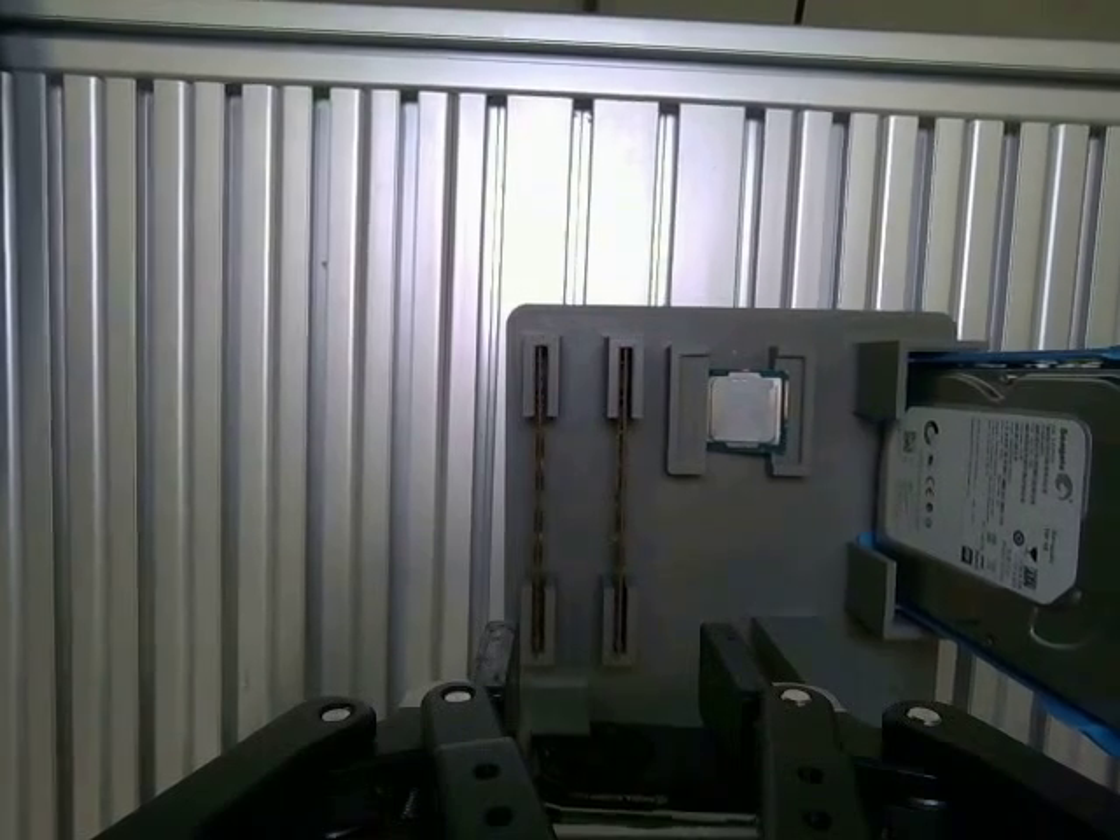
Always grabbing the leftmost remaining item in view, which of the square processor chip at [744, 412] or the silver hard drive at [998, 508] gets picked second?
The silver hard drive.
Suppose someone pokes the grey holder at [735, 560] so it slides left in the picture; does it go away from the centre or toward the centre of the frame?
Toward the centre.
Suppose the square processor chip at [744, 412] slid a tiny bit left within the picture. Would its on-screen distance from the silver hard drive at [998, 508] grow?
Yes.
